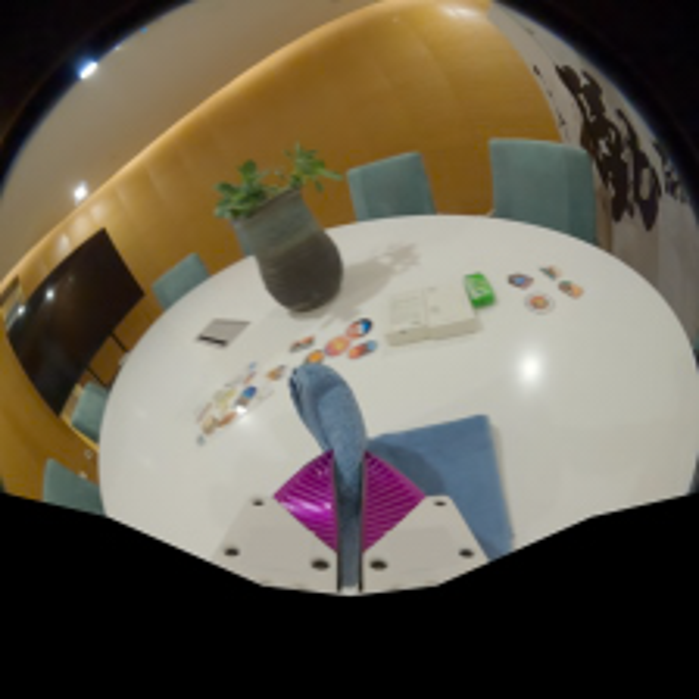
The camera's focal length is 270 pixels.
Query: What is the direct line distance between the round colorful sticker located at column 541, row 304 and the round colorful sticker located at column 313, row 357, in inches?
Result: 17.3 in
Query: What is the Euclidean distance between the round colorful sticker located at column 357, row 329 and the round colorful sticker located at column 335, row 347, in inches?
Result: 2.3 in
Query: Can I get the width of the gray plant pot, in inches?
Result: 6.8 in
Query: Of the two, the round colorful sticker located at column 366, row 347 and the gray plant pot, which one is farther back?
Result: the gray plant pot
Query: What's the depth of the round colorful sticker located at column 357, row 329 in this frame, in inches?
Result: 21.3 in
